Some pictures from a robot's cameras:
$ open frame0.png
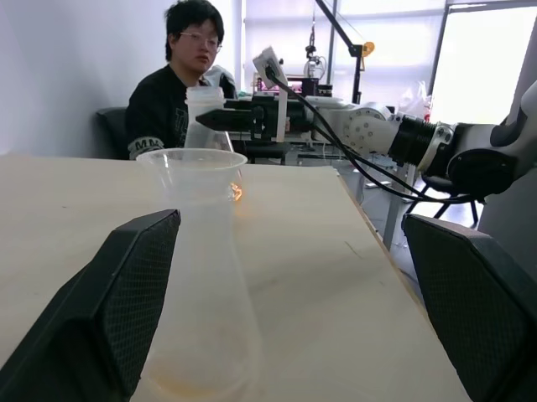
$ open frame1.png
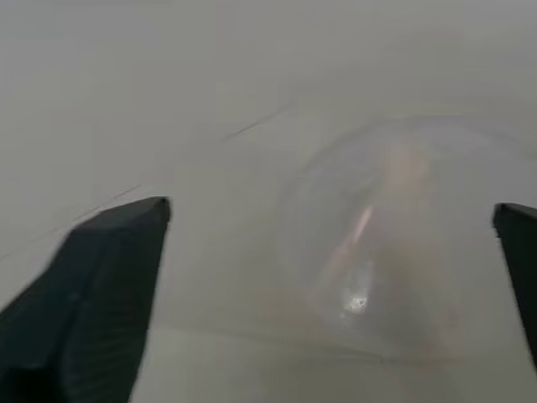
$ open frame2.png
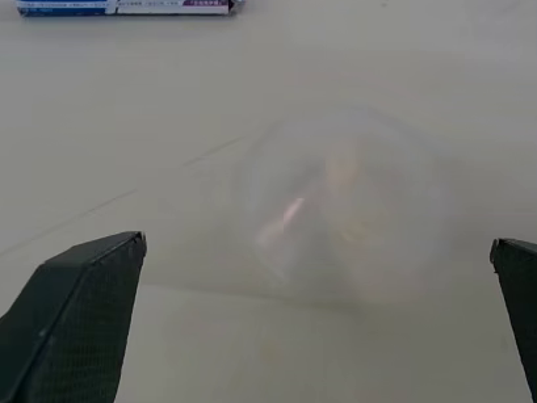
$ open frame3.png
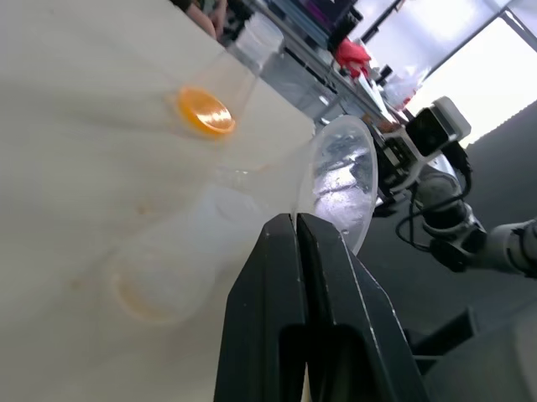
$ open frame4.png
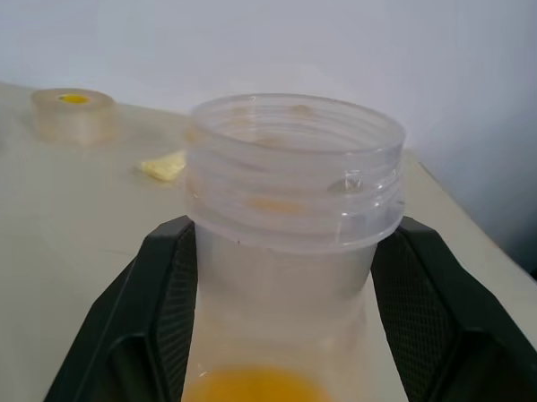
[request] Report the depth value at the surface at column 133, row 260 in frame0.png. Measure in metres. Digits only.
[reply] 0.07
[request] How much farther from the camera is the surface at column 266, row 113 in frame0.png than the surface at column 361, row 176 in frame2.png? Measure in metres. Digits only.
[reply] 0.20
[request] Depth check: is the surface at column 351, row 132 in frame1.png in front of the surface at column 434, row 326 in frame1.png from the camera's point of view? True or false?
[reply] false
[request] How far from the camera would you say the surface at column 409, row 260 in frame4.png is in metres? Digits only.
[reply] 0.07
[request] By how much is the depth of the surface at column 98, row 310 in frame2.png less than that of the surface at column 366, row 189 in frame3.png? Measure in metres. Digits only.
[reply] 0.11
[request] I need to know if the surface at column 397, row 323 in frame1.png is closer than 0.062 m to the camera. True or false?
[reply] false
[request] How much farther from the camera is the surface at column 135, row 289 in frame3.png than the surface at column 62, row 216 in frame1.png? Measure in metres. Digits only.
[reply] 0.11
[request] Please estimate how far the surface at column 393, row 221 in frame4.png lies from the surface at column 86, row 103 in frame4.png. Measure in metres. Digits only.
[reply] 0.47
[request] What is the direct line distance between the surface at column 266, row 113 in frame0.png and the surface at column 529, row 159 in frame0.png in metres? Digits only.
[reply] 0.28
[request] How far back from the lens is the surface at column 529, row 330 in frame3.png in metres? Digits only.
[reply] 0.33
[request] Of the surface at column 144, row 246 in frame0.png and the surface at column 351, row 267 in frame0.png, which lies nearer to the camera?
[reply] surface at column 144, row 246 in frame0.png
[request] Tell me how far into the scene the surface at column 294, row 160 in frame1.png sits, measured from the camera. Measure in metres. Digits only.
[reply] 0.16
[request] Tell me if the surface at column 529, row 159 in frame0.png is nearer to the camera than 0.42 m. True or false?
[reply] true
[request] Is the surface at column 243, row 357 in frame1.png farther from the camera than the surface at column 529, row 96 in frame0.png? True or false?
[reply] false
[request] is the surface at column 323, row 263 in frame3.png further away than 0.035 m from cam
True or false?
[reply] true
